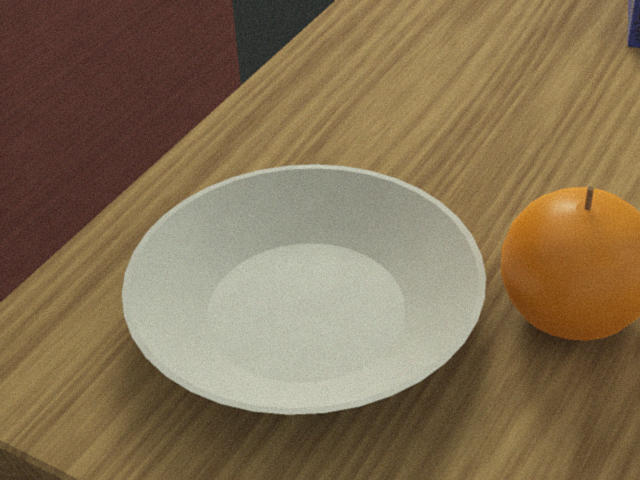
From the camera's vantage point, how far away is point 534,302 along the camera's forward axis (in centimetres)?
44.7

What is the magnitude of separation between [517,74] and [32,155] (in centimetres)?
55.2

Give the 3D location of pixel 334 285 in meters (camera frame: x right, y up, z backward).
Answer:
(0.006, -0.020, -0.499)

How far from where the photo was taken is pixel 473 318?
45.1 cm

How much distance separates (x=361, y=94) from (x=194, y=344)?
210 mm

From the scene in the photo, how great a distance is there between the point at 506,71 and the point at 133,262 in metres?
0.26

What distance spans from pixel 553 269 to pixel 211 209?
16.5 cm

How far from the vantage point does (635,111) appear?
0.60 metres

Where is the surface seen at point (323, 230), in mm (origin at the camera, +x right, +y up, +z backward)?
(2, 4, -522)

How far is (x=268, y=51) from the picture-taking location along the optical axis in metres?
1.99

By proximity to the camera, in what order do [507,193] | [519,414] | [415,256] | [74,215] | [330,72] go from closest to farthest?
1. [519,414]
2. [415,256]
3. [507,193]
4. [330,72]
5. [74,215]

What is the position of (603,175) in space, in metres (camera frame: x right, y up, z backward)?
(0.141, 0.032, -0.557)

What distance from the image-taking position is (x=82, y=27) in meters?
1.04

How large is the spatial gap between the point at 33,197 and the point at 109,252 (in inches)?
21.78

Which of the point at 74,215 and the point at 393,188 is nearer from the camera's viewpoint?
the point at 393,188

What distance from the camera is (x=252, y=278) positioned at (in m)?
0.50

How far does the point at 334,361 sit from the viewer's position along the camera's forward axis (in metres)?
0.46

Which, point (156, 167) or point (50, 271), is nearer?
point (50, 271)

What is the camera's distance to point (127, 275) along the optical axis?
47.9 centimetres

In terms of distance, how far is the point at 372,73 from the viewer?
635 mm

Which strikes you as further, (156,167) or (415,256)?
(156,167)

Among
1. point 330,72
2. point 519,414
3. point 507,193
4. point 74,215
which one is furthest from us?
point 74,215

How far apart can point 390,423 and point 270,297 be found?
0.281 ft
